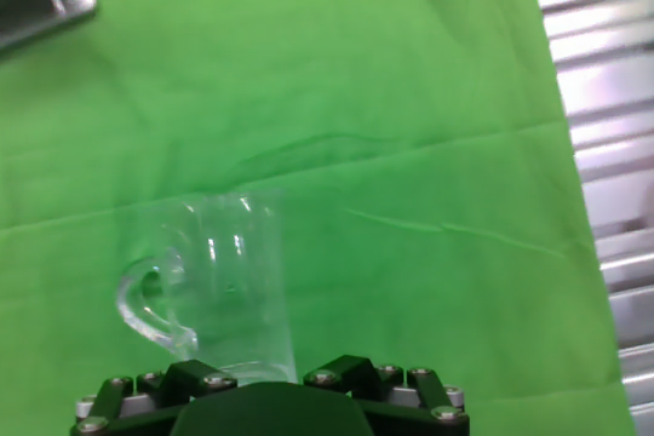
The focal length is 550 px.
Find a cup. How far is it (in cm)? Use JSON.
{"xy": [201, 303], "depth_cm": 37.2}
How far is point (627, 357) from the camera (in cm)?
36.5
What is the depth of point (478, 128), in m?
0.37
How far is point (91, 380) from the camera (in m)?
0.37
